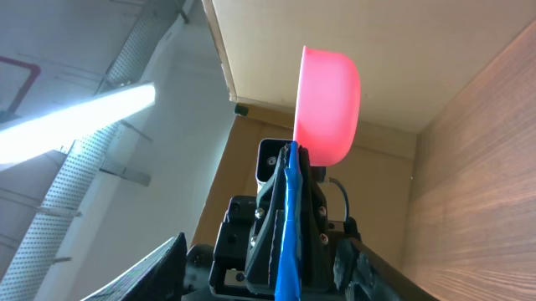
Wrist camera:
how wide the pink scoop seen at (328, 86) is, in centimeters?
3.5 centimeters.
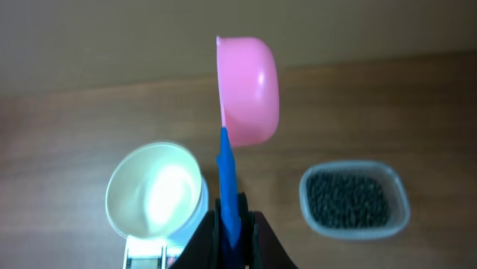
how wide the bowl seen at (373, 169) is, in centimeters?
16.2 centimeters.
